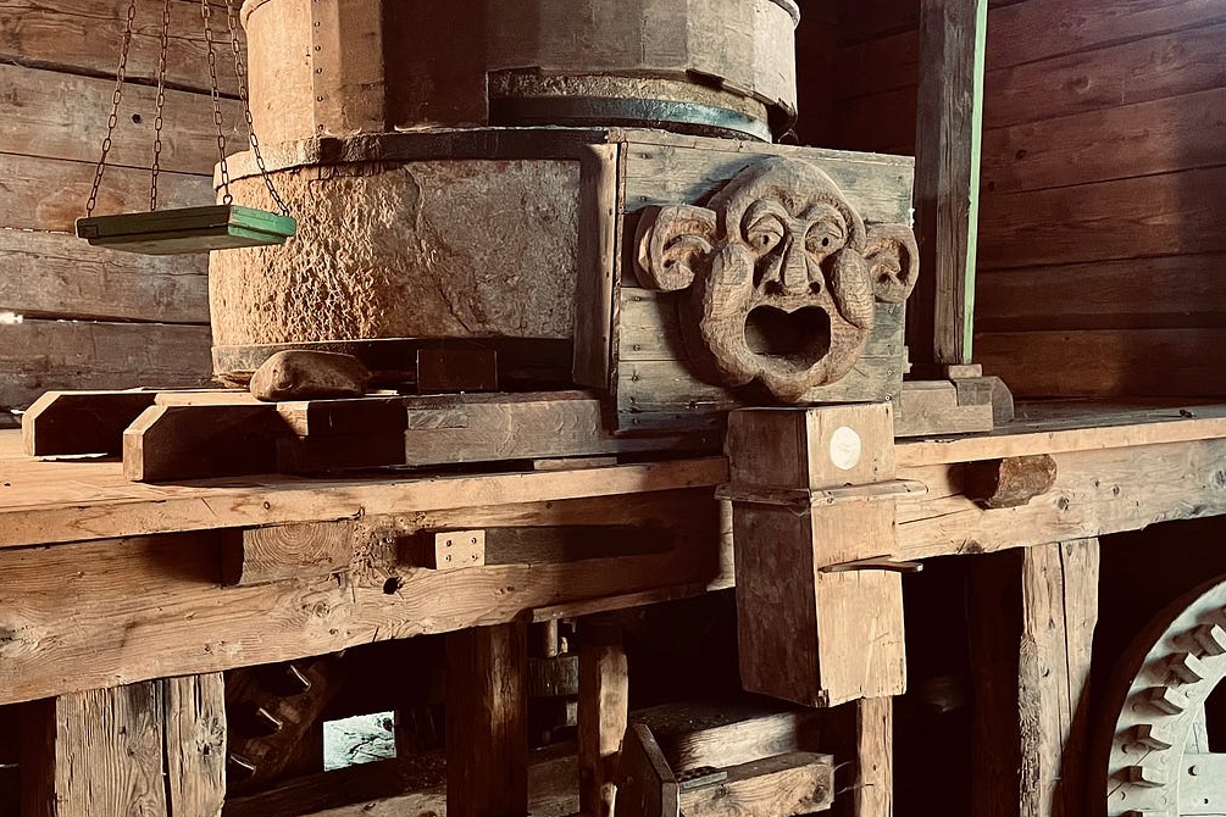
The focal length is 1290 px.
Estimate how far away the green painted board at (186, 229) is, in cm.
211.9
